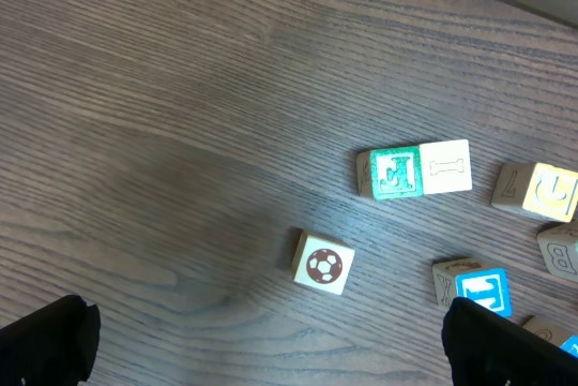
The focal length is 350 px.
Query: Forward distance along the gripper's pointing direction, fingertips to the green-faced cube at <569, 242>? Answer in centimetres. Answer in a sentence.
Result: The forward distance from the fingertips along the approach axis to the green-faced cube at <569, 242> is 10.8cm.
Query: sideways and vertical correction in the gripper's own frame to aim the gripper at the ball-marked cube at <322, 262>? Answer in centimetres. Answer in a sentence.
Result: Aligning the claw with the ball-marked cube at <322, 262> in the tool frame takes 4.0cm right and 5.7cm down.
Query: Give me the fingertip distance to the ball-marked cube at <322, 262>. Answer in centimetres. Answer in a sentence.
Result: Measured at the fingertips, my distance to the ball-marked cube at <322, 262> is 12.3cm.
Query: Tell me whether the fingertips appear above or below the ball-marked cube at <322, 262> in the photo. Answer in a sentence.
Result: The fingertips appear below the ball-marked cube at <322, 262> in the photo.
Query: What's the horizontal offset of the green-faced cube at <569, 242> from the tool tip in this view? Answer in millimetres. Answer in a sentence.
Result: To line the gripper up with the green-faced cube at <569, 242>, it needs to move 194mm right.
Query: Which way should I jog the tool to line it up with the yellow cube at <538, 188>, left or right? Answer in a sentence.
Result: To center on the yellow cube at <538, 188>, the arm must translate right.
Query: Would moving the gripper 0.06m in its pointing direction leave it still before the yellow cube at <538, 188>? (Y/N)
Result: Y
